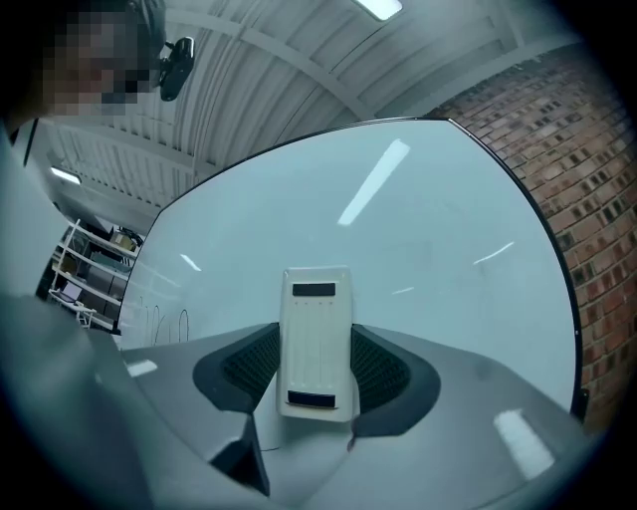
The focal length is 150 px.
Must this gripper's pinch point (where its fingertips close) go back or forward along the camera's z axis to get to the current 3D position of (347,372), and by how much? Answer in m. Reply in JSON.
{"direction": "back", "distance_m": 0.025}

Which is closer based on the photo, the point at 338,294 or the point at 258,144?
the point at 338,294

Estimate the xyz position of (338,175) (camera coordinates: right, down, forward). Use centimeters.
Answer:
(2.9, -11.1, 20.0)

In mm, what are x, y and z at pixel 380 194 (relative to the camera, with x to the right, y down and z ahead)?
(72, -68, 162)

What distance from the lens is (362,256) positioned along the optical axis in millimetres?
134

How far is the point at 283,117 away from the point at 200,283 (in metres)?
1.52

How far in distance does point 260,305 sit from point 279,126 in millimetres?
1574

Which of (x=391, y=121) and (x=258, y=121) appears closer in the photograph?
(x=391, y=121)

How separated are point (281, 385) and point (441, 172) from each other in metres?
0.28

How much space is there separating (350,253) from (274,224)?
0.356ft

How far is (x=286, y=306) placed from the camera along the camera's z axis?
0.10 meters

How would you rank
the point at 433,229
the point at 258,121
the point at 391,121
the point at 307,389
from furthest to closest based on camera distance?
the point at 258,121 > the point at 391,121 > the point at 433,229 > the point at 307,389

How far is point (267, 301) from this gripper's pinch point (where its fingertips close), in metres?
0.06

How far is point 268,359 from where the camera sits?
77mm

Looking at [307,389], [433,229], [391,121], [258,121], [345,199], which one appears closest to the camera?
[307,389]

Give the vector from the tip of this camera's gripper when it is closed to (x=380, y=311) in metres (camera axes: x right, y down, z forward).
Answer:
(0.056, -0.007, 0.003)

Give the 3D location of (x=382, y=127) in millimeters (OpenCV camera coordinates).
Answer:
(134, -264, 246)

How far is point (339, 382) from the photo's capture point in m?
0.08

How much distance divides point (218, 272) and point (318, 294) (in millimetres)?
160

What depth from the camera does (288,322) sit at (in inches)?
3.79

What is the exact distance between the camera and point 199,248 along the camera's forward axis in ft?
0.73

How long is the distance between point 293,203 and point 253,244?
0.08 m

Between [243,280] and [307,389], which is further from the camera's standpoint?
[243,280]

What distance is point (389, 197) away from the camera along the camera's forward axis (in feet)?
0.51

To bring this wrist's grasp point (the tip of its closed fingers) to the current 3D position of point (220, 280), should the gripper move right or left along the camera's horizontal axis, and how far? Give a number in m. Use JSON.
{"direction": "left", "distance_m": 0.120}

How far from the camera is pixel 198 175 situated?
1372mm

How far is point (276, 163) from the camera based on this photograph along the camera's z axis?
0.28m
